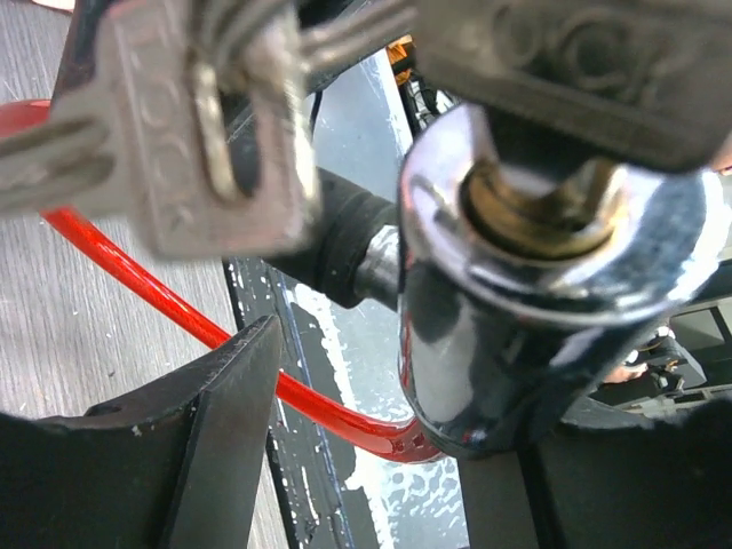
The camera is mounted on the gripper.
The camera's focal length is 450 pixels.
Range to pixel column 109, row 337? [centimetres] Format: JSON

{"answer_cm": 27.7}

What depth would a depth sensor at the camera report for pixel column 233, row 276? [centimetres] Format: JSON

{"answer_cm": 38.5}

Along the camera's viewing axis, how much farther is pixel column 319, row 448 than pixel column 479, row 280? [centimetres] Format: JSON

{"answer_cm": 35.9}

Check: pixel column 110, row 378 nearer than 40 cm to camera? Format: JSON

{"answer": true}

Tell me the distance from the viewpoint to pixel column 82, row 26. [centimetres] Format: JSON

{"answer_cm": 8.1}

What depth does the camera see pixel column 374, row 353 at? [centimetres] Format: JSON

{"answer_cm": 54.0}

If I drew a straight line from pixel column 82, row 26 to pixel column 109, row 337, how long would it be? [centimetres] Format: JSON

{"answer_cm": 23.9}

